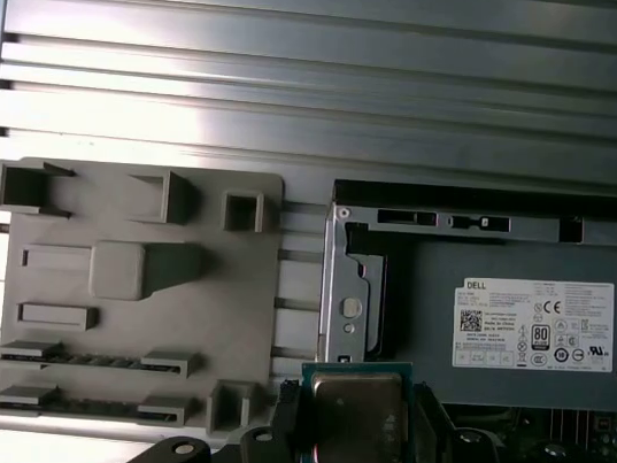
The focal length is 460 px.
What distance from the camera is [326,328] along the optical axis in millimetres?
205

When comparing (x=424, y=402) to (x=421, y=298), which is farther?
(x=421, y=298)

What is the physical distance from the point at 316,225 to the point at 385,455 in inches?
9.43

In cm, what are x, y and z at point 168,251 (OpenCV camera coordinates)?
(-8.6, 1.2, 28.3)

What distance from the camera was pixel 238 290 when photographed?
0.368m

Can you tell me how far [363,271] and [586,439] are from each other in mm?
279

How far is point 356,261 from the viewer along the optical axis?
7.93 inches

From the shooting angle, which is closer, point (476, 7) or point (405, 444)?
point (405, 444)

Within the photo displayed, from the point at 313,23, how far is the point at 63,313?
309 millimetres

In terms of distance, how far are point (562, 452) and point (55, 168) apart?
1.207 feet

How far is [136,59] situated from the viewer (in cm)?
38.3

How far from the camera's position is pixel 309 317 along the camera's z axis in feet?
1.215

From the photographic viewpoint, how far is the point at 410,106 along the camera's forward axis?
375 millimetres

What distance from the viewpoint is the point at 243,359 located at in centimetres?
36.7

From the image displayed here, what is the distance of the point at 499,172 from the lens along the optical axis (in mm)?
371

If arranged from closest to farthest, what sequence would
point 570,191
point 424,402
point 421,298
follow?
point 424,402 < point 421,298 < point 570,191

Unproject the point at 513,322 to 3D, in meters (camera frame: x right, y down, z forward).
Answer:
(0.097, 0.043, 0.213)
